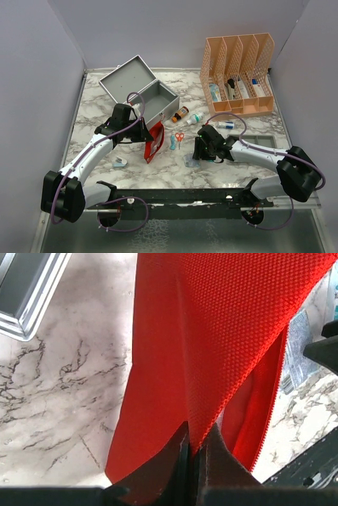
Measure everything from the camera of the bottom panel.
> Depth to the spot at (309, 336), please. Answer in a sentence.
The distance from the camera to the spot at (309, 336) is 34 centimetres.
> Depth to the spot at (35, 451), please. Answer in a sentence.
The distance from the camera to the spot at (35, 451) is 23 centimetres.
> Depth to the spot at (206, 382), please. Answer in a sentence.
The distance from the camera to the spot at (206, 382) is 11 centimetres.
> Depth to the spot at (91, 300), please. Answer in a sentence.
The distance from the camera to the spot at (91, 300) is 23 centimetres.
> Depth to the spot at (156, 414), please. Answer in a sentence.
The distance from the camera to the spot at (156, 414) is 18 centimetres.
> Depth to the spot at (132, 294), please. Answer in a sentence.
The distance from the camera to the spot at (132, 294) is 24 centimetres.
